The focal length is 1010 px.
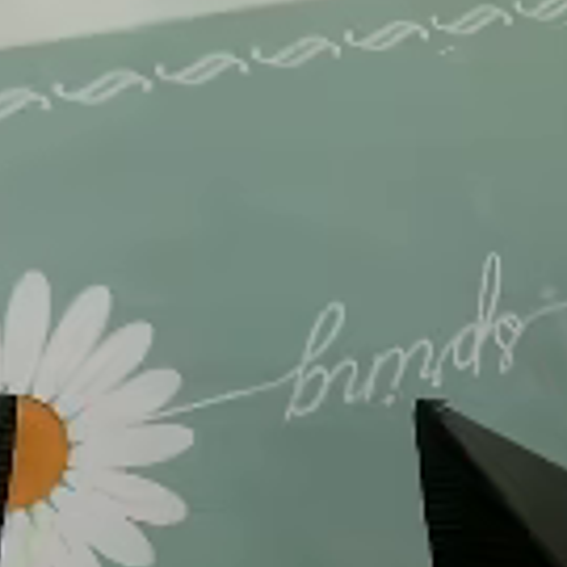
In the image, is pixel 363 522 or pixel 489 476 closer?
pixel 489 476

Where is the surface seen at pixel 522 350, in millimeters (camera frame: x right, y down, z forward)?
(90, 25, 384)

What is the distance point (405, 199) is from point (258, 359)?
80 mm

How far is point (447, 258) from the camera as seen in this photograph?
0.374 m

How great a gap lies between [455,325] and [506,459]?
0.276 metres

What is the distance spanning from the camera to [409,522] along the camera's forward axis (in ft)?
1.205

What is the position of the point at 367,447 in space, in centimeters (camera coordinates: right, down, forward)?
(3.0, 5.9, 36.3)

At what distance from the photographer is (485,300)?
1.244ft

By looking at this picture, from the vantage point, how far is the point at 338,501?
0.359 m

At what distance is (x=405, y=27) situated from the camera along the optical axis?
0.369 metres

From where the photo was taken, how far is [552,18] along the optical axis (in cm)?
38.9

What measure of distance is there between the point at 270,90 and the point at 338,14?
0.125ft

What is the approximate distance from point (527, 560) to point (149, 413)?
0.257 metres

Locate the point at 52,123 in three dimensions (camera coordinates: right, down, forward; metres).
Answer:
(-0.076, -0.052, 0.327)

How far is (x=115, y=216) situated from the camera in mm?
333

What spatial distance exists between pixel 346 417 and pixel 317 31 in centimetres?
13.8

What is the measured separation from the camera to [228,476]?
0.345 meters

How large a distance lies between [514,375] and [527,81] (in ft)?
0.364

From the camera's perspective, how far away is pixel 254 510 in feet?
1.142
